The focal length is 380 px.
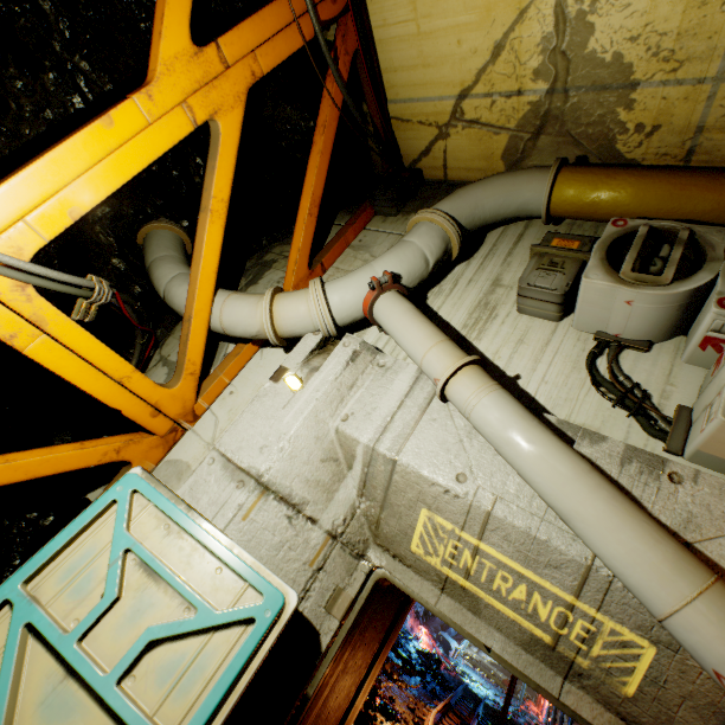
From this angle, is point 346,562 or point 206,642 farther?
point 346,562

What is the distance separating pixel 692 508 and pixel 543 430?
0.91 meters

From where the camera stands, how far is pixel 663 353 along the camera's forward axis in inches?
124

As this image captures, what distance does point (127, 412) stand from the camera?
11.6 ft

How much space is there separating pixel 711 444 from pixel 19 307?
4.75m

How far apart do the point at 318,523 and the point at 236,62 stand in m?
4.10

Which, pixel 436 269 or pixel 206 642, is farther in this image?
pixel 436 269

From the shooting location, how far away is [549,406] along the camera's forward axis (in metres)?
3.17

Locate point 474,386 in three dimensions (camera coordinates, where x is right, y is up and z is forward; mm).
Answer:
(822, -180, 2798)

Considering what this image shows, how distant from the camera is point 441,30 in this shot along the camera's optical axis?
4.06 meters

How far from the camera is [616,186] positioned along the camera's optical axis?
3.55m

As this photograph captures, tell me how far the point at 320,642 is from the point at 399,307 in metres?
2.79

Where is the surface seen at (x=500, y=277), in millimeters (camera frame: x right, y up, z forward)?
(1502, 920, 4156)

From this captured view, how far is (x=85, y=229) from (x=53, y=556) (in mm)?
3665

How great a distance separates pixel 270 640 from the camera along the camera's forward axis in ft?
7.88

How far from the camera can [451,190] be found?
17.6 ft

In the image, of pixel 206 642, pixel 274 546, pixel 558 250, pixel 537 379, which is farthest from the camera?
pixel 558 250

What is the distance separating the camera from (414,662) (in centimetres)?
1350

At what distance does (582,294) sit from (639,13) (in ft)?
7.81

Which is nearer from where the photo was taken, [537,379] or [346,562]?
[346,562]

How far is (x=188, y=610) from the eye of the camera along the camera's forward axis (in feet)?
7.90

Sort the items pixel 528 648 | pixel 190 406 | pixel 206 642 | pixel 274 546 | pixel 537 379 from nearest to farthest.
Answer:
1. pixel 206 642
2. pixel 528 648
3. pixel 274 546
4. pixel 537 379
5. pixel 190 406

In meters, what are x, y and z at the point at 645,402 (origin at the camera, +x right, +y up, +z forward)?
(2.16, -0.30, 2.93)
